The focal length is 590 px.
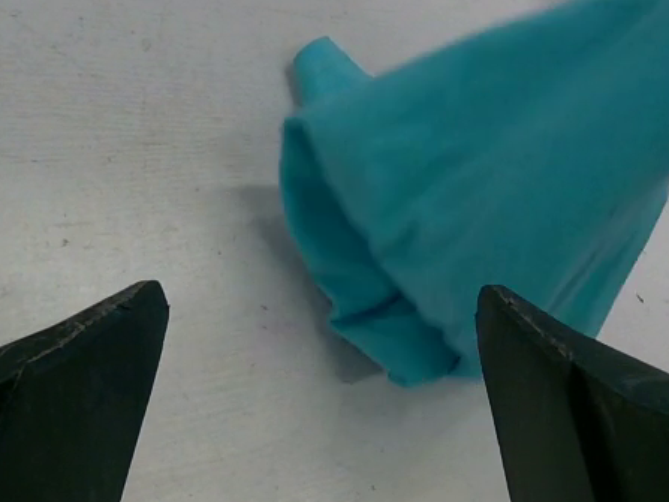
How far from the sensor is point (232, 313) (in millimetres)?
280

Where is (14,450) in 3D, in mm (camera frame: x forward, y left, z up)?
(84, 45, -28)

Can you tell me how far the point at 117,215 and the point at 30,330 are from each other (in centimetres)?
6.2

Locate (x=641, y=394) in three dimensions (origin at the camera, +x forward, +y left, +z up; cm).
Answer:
(7.7, -4.0, -1.9)

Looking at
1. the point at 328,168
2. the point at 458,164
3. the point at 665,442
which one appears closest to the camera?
the point at 665,442

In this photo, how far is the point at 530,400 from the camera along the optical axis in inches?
4.22

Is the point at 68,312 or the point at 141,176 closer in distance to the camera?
the point at 68,312

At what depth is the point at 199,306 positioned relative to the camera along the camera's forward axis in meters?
0.274

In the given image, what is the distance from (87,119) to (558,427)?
25.6cm

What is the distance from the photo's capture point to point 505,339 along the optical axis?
123mm

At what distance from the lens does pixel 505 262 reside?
22.7 cm

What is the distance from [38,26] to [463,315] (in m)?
0.244

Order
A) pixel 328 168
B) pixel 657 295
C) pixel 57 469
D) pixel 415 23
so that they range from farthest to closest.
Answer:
1. pixel 657 295
2. pixel 415 23
3. pixel 328 168
4. pixel 57 469

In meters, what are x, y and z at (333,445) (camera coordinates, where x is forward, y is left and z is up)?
(0.283, 0.001, -0.093)

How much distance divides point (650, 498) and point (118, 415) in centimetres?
9.7

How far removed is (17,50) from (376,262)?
0.647 feet

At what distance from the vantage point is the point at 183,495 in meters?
0.243

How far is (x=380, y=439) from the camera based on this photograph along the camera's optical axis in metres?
0.296

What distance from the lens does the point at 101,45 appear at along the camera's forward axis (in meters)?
0.293

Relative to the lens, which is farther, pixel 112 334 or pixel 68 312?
pixel 68 312

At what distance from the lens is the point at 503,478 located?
1.068ft

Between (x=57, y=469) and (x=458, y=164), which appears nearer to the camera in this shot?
(x=57, y=469)

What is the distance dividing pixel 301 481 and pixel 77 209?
0.158 meters
